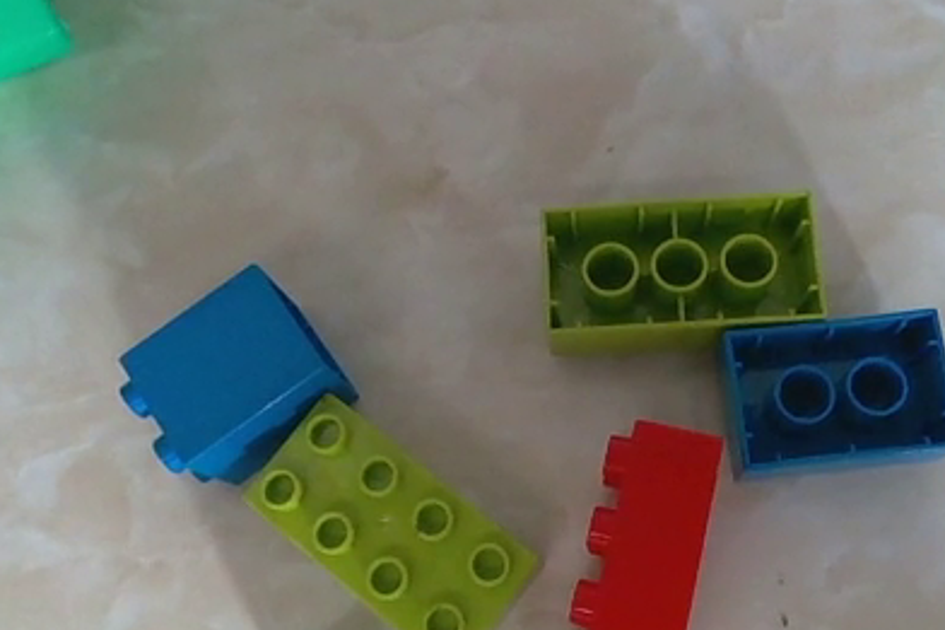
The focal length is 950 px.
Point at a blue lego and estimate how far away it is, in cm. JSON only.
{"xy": [232, 372], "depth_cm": 21.3}
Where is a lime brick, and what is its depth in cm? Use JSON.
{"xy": [420, 553], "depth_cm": 21.1}
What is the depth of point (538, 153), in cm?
25.6
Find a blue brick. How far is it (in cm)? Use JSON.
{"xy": [842, 394], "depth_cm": 21.0}
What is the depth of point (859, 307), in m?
0.237
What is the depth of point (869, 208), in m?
0.243
